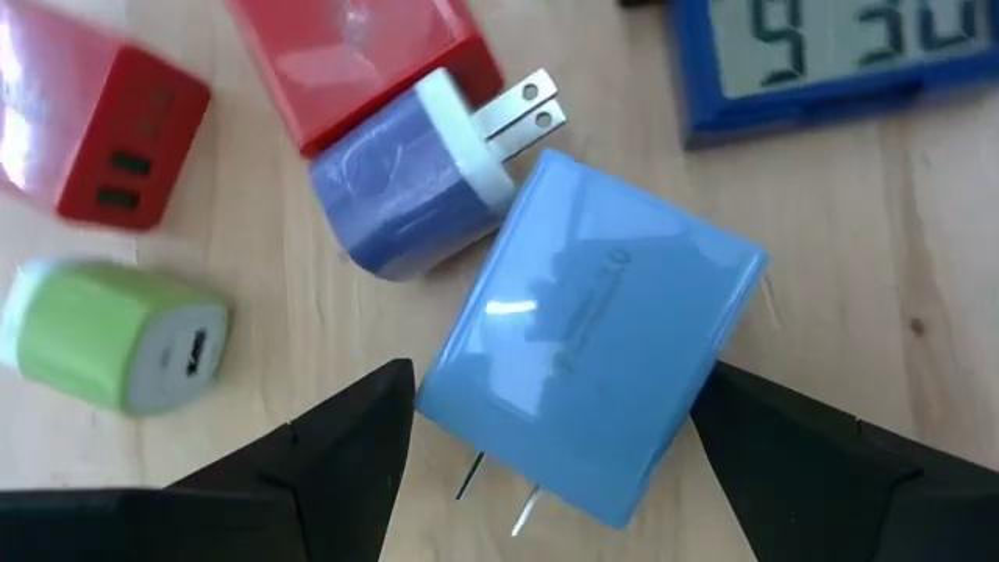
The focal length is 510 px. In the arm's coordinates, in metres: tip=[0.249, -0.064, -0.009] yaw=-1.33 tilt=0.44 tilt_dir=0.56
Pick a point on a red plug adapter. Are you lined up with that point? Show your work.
Red plug adapter: pixel (102, 116)
Spot straight below the gripper: (550, 374)
Offset right in the image ≈ -0.103 m
Offset up in the image ≈ 0.060 m
Image right, in the arm's axes = (cos(yaw), sin(yaw)) = (cos(-1.33), sin(-1.33)) = (0.238, -0.971)
Image up, in the arm's axes = (-sin(yaw), cos(yaw)) = (0.971, 0.238)
Move = offset right · image right + offset up · image up = -0.103 · (0.238, -0.971) + 0.060 · (0.971, 0.238) = (0.034, 0.114) m
Target = tip + move = (0.249, -0.064) + (0.034, 0.114) = (0.283, 0.050) m
Distance to move = √(0.034² + 0.114²) = 0.119 m
Lined up (within 0.02 m)? 0.119 ≥ 0.02, so no
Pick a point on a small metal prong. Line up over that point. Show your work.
Small metal prong: pixel (519, 525)
Spot straight below the gripper: (550, 374)
Offset right in the image ≈ -0.009 m
Offset up in the image ≈ -0.036 m
Image right, in the arm's axes = (cos(yaw), sin(yaw)) = (cos(-1.33), sin(-1.33)) = (0.238, -0.971)
Image up, in the arm's axes = (-sin(yaw), cos(yaw)) = (0.971, 0.238)
Move = offset right · image right + offset up · image up = -0.009 · (0.238, -0.971) + (-0.036) · (0.971, 0.238) = (-0.037, 0.000) m
Target = tip + move = (0.249, -0.064) + (-0.037, 0.000) = (0.212, -0.064) m
Distance to move = √((-0.037)² + 0.000²) = 0.037 m
Lined up before moving (within 0.02 m)? 0.037 ≥ 0.02, so no
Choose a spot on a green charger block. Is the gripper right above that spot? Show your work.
Green charger block: pixel (113, 334)
Spot straight below the gripper: (550, 374)
Offset right in the image ≈ -0.097 m
Offset up in the image ≈ 0.009 m
Image right, in the arm's axes = (cos(yaw), sin(yaw)) = (cos(-1.33), sin(-1.33)) = (0.238, -0.971)
Image up, in the arm's axes = (-sin(yaw), cos(yaw)) = (0.971, 0.238)
Move = offset right · image right + offset up · image up = -0.097 · (0.238, -0.971) + 0.009 · (0.971, 0.238) = (-0.014, 0.096) m
Target = tip + move = (0.249, -0.064) + (-0.014, 0.096) = (0.235, 0.032) m
Distance to move = √((-0.014)² + 0.096²) = 0.097 m
Lined up (within 0.02 m)? 0.097 ≥ 0.02, so no
